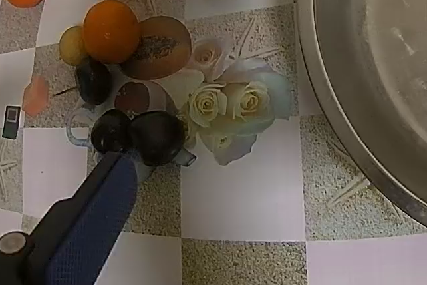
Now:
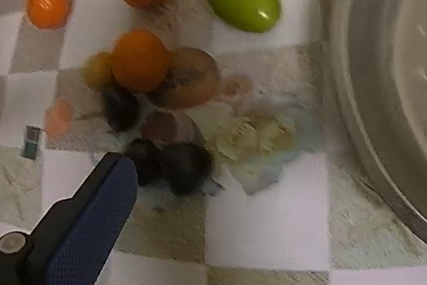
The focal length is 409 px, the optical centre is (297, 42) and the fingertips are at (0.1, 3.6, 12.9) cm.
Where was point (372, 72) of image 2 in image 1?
[343, 33]
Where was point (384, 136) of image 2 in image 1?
[356, 99]
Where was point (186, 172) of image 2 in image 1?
[158, 142]
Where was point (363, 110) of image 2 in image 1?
[332, 70]
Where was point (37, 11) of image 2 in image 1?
out of view
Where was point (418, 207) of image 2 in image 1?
[395, 174]
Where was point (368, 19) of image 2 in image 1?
out of view
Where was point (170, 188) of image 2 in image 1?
[142, 159]
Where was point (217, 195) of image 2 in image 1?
[190, 166]
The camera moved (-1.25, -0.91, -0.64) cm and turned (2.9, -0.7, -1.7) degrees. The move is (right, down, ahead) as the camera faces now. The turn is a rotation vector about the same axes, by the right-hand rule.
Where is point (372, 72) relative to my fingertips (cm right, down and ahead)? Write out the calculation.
Same point in image 1: (343, 33)
Lens distortion: small
With the camera's turn undone = (343, 33) rotated by (-2.9, 0.7, 1.7) degrees = (348, 55)
Parallax in x = 348 - 372 = -24 px
Pixels from centre = 348 - 297 = 51 px
Depth = (focal length * move right - pixels from centre * move ahead) / parallax = (409 * (-1.25) - 51 * (-0.64)) / (-24) = (-511.25 - (-32.64)) / (-24) = -478.61 / (-24) = 19.9 cm
Right of the camera = (x - centre x) * depth / focal length = (372 - 297) * 19.9 / 409 = 3.6 cm
Down from the camera = (y - centre y) * depth / focal length = (72 - 42) * 19.9 / 409 = 1.5 cm
Offset = (right, down, depth) - fingertips = (3.6, 1.5, 19.9) - (0.1, 3.6, 12.9) = (3.5, -2.1, 7.0) cm
Between the fingers? no
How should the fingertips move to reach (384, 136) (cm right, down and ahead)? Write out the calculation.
Same point in image 1: (356, 99)
Lens distortion: too large to triangulate
Depth by eye ~ 17.9 cm
Right of the camera ~ 3.9 cm
Down from the camera ~ 4.3 cm
Offset = (right, down, depth) - fingertips = (3.9, 4.3, 17.9) - (0.1, 3.6, 12.9) = (3.8, 0.7, 5.0) cm
Between the fingers? no
